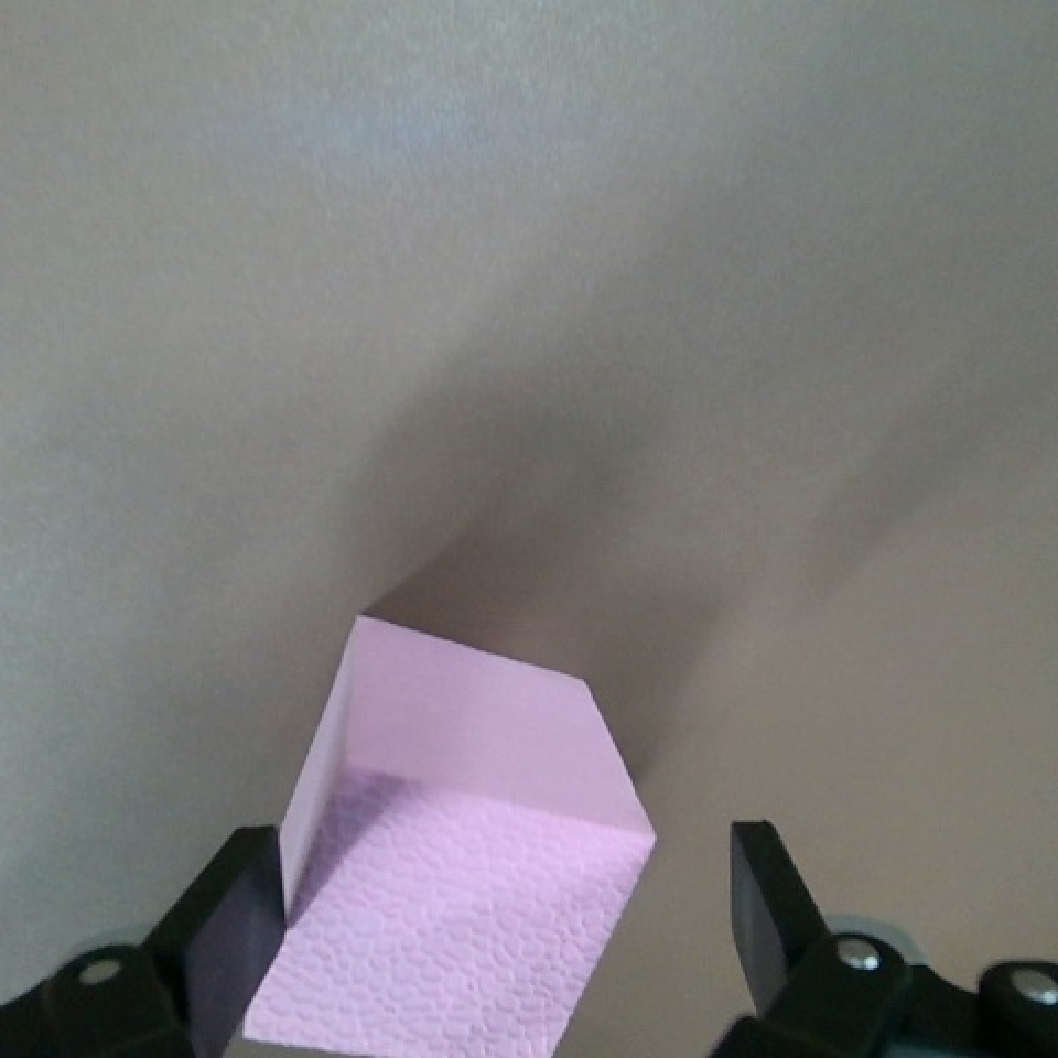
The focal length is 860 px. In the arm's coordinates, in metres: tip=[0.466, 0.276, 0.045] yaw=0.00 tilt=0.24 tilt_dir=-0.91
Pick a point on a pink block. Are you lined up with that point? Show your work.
Pink block: pixel (468, 832)
Spot straight below the gripper: (509, 842)
Gap right in the image ≈ -0.008 m
Gap up in the image ≈ 0.015 m
Image right, in the arm's axes = (cos(yaw), sin(yaw)) = (cos(0.00), sin(0.00)) = (1.000, 0.000)
Image up, in the arm's axes = (-sin(yaw), cos(yaw)) = (0.000, 1.000)
Move = gap right · image right + gap up · image up = -0.008 · (1.000, 0.000) + 0.015 · (0.000, 1.000) = (-0.008, 0.015) m
Target = tip + move = (0.466, 0.276) + (-0.008, 0.015) = (0.458, 0.291) m
Length of the move = √((-0.008)² + 0.015²) = 0.017 m
Lined up (within 0.02 m)? 0.017 < 0.02, so yes
